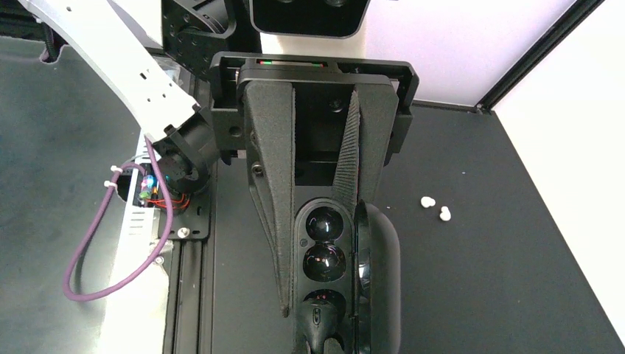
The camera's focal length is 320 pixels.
[request] How far does the camera sit from the spot at pixel [526, 108]?
[reply] Approx. 78.6 centimeters.
[request] What's the distance to the spot at pixel [346, 26] from the camera position?
[reply] Approx. 12.4 centimeters.
[request] What's the camera depth reading for the spot at pixel [116, 303]?
[reply] Approx. 40.0 centimeters.
[request] Say the depth of the spot at pixel [567, 133].
[reply] Approx. 68.8 centimeters.
[request] In this picture, how far from the camera is the spot at pixel [413, 168]?
[reply] Approx. 66.2 centimeters.
[request] What's the z-distance of the spot at pixel [239, 113] from the camera?
[reply] Approx. 15.8 centimeters.
